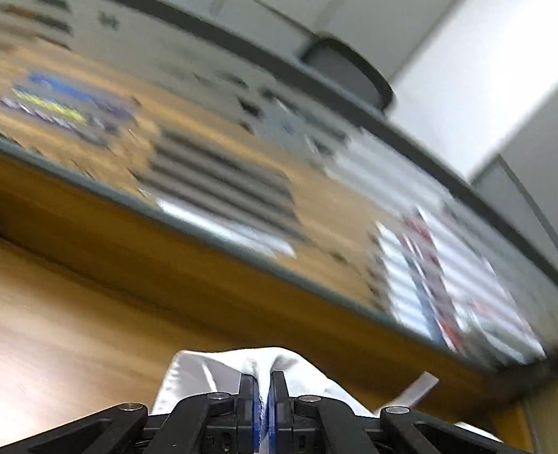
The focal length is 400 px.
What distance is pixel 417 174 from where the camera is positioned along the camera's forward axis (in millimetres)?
358

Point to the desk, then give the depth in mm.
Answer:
(51,342), 366 mm

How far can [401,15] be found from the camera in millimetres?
1528

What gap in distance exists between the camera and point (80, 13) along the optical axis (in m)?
0.265

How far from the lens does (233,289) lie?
445 mm

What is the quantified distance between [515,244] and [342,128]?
0.801ft

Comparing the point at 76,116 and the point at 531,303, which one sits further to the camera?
the point at 531,303

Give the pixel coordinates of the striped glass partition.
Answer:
(239, 186)

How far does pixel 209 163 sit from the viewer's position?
370 mm

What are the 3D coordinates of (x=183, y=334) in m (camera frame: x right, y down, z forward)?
(-0.117, 0.130, 0.470)

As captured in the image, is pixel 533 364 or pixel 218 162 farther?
pixel 533 364

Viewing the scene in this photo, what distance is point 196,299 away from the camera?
1.502 feet

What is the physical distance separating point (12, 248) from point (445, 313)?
21.72 inches

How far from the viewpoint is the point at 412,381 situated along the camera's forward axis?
55.0 cm

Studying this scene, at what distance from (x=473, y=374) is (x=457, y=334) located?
9.2 cm

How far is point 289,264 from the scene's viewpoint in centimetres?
44.0

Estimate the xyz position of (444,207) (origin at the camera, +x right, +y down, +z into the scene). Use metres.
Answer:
(0.166, -0.023, 0.382)

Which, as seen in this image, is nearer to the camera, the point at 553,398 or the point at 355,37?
the point at 553,398

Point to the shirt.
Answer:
(213, 369)

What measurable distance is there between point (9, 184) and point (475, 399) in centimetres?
74.6
